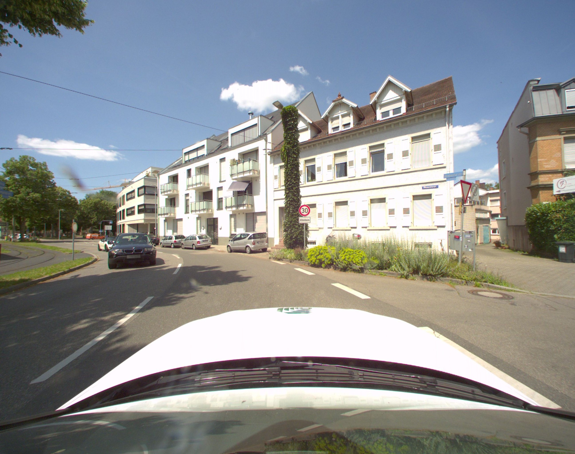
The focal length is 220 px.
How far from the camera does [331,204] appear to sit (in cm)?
1620

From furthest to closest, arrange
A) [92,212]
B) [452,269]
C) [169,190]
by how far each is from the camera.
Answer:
[92,212] → [169,190] → [452,269]

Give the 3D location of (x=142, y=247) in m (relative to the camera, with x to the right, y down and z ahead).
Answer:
(-6.94, 1.01, 10.04)

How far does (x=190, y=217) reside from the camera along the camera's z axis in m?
27.1

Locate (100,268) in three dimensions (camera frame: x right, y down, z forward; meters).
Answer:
(-9.00, 1.99, 10.12)

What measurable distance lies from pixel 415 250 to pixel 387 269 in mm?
1616

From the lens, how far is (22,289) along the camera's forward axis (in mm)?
6400

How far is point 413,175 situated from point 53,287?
1694cm

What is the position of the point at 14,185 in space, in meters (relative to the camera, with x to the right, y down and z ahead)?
(-53.52, -7.64, 41.62)

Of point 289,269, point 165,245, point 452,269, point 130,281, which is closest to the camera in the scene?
point 452,269

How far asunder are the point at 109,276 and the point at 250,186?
50.9 feet

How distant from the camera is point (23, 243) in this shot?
40136 millimetres

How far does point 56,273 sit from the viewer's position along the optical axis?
8421mm

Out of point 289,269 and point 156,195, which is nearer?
point 289,269

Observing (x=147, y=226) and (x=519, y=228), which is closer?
(x=519, y=228)

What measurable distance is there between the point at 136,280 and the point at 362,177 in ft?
44.9

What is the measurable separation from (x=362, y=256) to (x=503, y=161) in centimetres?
2373

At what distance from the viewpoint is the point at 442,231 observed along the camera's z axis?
1240cm

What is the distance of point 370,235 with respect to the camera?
14.6 m

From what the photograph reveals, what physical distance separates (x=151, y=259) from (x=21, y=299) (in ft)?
16.3

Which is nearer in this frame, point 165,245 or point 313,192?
point 313,192

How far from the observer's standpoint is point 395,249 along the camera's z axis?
7854mm

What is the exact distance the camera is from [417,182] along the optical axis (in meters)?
13.0
